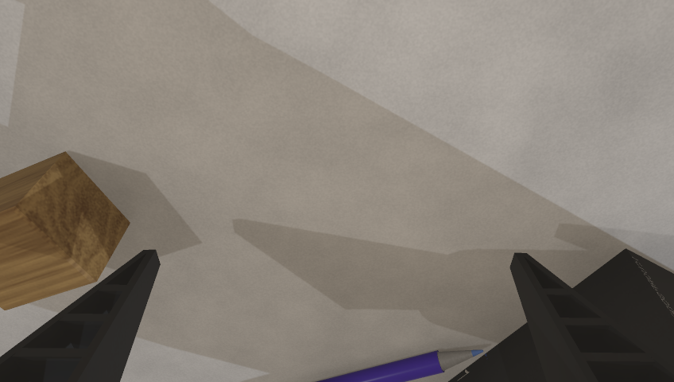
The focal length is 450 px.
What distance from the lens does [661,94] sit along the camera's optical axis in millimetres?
127

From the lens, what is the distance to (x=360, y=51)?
0.121 metres

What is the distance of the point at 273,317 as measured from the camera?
0.191 m

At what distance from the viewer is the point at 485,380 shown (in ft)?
0.644

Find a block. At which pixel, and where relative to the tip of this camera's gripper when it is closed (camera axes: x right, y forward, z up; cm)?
(53, 231), offset (-7.9, -0.8, 0.9)

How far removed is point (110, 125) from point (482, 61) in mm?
109

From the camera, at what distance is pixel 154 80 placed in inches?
5.02

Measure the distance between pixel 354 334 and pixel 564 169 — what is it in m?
0.109

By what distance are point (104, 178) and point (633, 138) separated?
0.543 ft

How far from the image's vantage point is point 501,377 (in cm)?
18.9

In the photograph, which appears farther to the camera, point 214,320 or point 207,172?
point 214,320

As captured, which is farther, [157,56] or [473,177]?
[473,177]

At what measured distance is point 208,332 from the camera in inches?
7.78

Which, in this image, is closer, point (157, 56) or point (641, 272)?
point (157, 56)

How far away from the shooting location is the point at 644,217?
15.5 cm

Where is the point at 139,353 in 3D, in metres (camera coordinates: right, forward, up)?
(-0.091, 0.208, -0.074)

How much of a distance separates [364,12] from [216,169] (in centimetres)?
6.7

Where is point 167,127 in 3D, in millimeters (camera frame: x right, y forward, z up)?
(-51, 136, 19)
